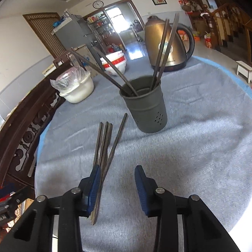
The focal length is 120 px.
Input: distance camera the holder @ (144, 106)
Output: The holder @ (144, 106) sits 203 millimeters from the camera.
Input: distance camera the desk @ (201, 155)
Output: The desk @ (201, 155) sits 179 millimeters from the camera.
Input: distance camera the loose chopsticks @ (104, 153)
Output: The loose chopsticks @ (104, 153) sits 263 millimeters from the camera.
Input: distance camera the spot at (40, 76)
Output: The spot at (40, 76) sits 1508 millimeters from the camera.
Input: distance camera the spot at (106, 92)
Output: The spot at (106, 92) sits 472 millimeters from the camera.
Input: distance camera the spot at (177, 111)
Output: The spot at (177, 111) sits 268 millimeters from the camera.
